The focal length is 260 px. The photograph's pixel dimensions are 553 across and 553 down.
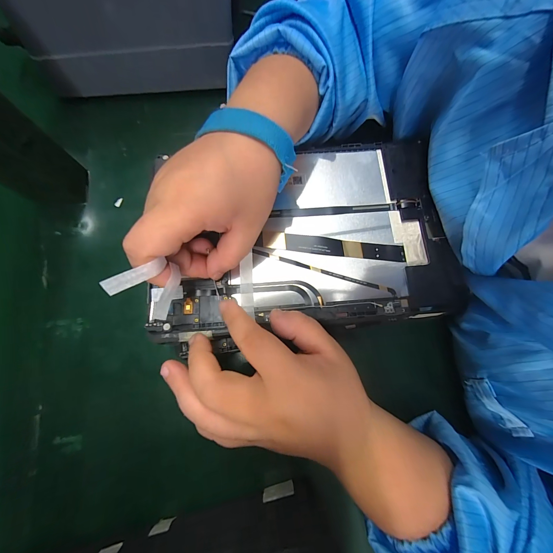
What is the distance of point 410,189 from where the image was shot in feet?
0.695

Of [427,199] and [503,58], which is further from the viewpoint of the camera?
[427,199]

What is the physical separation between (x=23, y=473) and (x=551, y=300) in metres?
0.379

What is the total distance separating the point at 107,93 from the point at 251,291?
0.283 meters

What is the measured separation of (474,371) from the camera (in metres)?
0.186

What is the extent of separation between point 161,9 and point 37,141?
15.1cm

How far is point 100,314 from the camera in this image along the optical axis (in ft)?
0.786

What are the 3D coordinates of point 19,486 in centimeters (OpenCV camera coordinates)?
(-20.6, 16.8, 20.8)

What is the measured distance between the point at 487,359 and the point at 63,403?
329mm

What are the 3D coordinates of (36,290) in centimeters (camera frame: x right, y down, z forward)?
(-22.8, 1.3, 24.7)

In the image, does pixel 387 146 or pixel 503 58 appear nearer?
pixel 503 58

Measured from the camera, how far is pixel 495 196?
14.8 cm

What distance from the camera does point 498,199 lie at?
0.147m

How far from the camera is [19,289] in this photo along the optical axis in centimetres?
25.3

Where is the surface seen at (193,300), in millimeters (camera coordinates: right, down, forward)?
(-61, 17, 191)

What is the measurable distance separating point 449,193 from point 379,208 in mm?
48

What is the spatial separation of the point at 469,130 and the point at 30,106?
472mm

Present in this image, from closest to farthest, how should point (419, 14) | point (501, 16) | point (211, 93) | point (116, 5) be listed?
point (501, 16) < point (419, 14) < point (116, 5) < point (211, 93)

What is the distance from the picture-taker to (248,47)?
195 millimetres

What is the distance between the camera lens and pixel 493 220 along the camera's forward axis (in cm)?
14.8

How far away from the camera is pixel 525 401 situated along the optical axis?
6.11 inches

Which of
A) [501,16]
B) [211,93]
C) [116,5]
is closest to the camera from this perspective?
[501,16]
